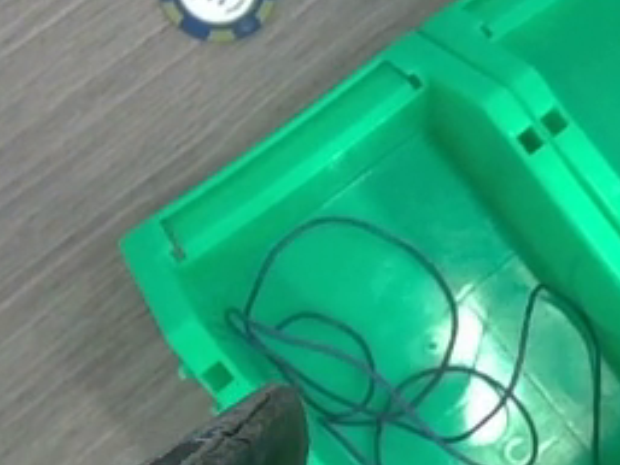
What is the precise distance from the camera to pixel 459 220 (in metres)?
0.379

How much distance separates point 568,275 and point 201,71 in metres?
0.149

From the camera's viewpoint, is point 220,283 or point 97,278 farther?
point 97,278

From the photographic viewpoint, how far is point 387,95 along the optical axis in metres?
0.344

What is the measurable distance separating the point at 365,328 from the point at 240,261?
50mm

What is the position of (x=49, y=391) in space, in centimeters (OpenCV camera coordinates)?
(-8.4, 5.4, 38.3)

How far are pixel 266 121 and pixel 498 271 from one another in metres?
0.099

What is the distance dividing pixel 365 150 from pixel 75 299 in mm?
113

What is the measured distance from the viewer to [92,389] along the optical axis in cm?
38.2

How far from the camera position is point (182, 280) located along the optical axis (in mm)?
329

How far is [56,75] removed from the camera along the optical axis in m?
0.395

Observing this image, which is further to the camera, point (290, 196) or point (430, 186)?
point (430, 186)

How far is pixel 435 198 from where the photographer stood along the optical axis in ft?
1.247

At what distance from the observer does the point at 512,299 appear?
376 mm

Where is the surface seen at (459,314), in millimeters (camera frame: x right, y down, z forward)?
(54, 29, 376)

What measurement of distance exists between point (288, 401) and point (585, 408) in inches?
9.99

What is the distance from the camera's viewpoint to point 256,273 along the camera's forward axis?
1.221 ft

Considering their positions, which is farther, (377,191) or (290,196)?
(377,191)

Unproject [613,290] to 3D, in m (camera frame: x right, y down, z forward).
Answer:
(0.093, 0.018, 0.312)

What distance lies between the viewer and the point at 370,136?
13.68 inches

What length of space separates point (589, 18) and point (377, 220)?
0.111m
